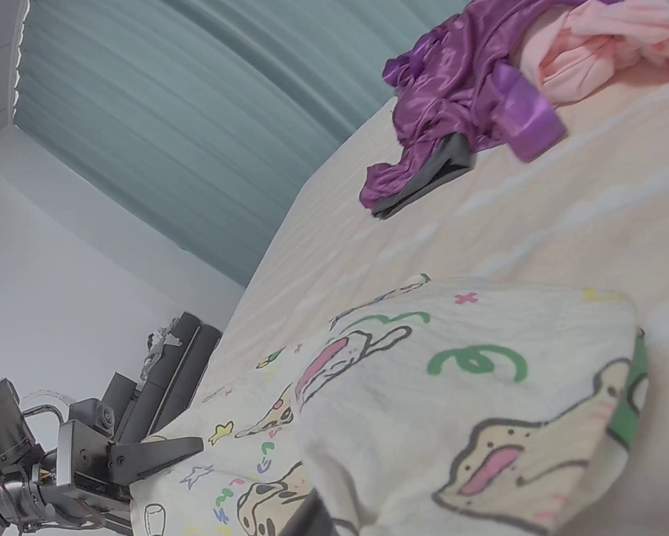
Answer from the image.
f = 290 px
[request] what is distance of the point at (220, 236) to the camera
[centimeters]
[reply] approximately 215.3 centimeters
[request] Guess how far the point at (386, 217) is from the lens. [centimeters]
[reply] approximately 34.2 centimeters
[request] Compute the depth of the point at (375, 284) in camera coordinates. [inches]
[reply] approximately 10.3 inches
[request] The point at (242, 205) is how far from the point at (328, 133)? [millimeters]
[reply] approximately 784 millimeters
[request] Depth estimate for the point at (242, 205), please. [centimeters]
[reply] approximately 194.4 centimeters
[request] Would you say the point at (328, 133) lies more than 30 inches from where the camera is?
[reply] yes
